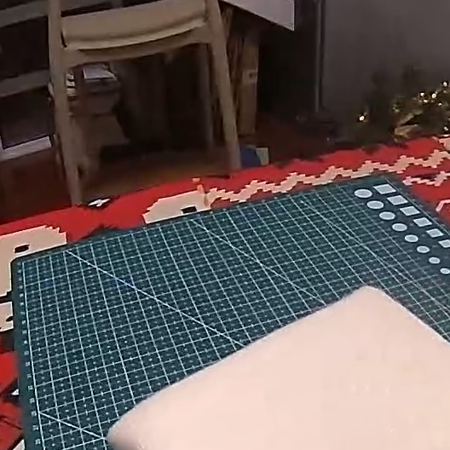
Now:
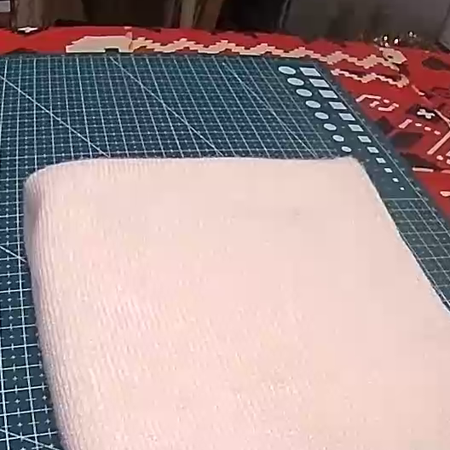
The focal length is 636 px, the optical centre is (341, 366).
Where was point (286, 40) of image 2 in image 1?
[351, 155]
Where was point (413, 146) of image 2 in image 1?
out of view
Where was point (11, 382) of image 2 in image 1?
out of view
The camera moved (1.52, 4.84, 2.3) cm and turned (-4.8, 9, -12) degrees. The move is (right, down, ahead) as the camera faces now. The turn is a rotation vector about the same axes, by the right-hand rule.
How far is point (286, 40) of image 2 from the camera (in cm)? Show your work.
In image 1: (351, 155)
Lens distortion: too large to triangulate
Estimated depth ~ 48.6 cm
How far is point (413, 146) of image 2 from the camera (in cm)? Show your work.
In image 1: out of view, so can't triangulate
Estimated depth ~ 41.3 cm
